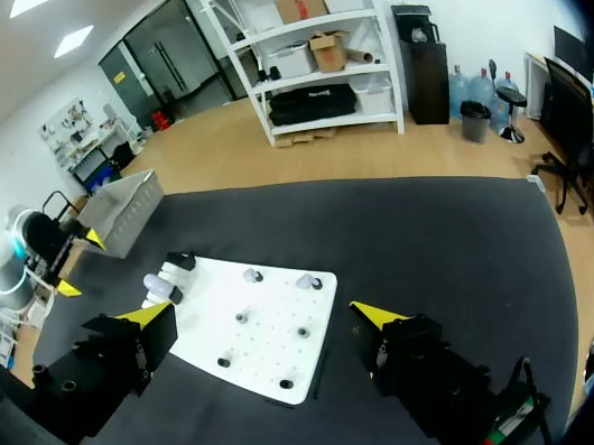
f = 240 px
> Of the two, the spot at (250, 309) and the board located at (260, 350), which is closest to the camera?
the board located at (260, 350)
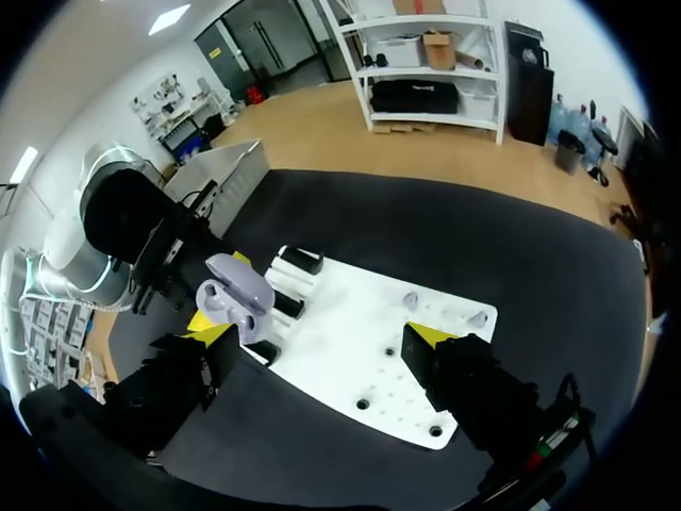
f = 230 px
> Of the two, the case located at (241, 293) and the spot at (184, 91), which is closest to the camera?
the case located at (241, 293)
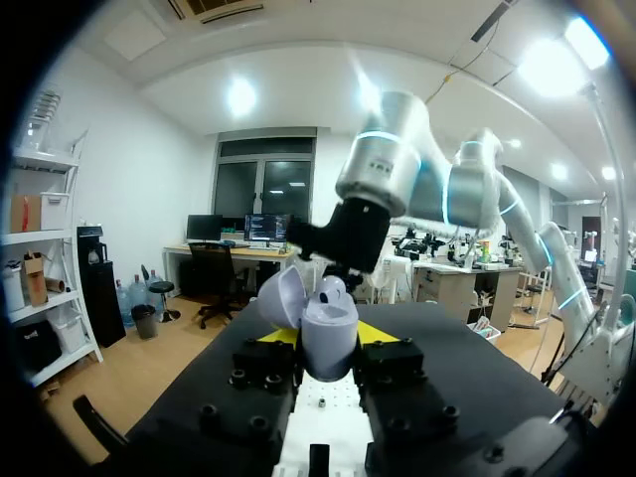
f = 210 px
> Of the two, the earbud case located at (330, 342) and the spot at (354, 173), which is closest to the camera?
the earbud case located at (330, 342)
